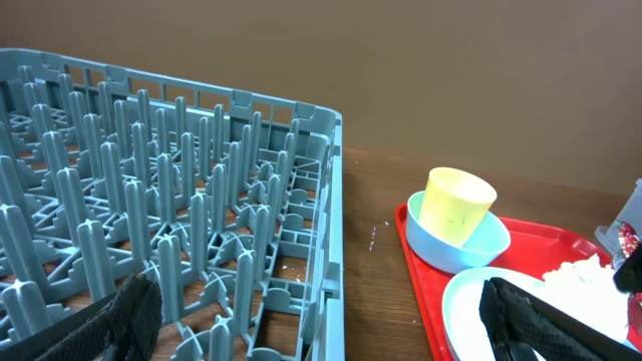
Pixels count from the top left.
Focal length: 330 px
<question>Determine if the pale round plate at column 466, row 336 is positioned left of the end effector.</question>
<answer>no</answer>
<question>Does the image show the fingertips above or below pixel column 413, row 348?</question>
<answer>above</answer>
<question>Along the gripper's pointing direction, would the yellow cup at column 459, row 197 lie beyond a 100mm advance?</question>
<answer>yes</answer>
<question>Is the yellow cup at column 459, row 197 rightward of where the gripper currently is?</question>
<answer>yes</answer>
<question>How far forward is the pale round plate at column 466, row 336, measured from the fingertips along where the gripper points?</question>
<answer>~4.9in</answer>
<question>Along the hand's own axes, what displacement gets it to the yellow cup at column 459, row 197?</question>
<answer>right 5.8in, then down 3.7in, then forward 9.1in</answer>
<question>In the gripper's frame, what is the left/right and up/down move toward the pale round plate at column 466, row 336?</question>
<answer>right 5.1in, then down 6.9in</answer>
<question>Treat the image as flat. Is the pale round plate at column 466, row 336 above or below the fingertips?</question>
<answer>below</answer>
